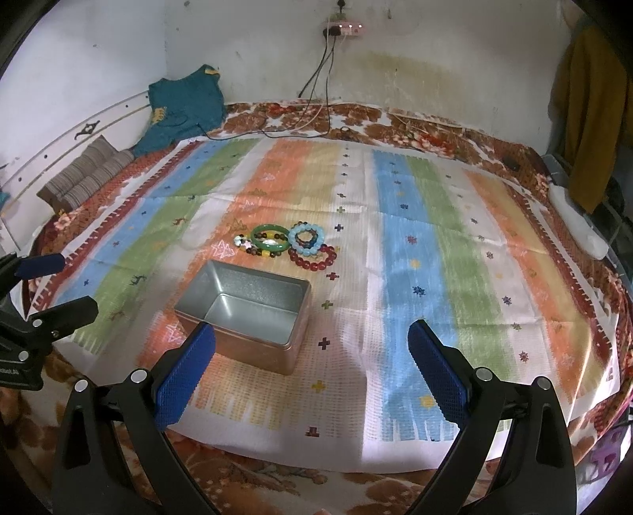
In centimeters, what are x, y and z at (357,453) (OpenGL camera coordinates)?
(3.9, -18.2, -17.2)

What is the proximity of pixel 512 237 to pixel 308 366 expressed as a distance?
580 millimetres

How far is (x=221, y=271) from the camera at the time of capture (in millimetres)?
306

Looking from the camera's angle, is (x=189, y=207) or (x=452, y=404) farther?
(x=189, y=207)

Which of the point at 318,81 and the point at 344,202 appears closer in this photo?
the point at 344,202

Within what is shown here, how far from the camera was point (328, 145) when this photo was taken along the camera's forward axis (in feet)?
2.415

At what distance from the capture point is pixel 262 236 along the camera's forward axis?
430 millimetres

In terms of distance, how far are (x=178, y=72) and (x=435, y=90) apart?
132.5 cm

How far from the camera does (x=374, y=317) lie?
31.2 cm

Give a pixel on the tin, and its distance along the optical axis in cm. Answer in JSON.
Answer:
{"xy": [247, 313], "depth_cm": 31.7}

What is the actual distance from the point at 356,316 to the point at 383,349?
57mm

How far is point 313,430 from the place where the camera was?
202 mm

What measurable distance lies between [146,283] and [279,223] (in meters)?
0.268

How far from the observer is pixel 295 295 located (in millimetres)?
298

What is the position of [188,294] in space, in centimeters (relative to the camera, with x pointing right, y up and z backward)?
(-15.3, -4.3, -26.2)

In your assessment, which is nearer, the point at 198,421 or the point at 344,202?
the point at 198,421

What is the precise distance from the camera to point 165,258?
373 mm

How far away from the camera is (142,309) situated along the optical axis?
0.295 m
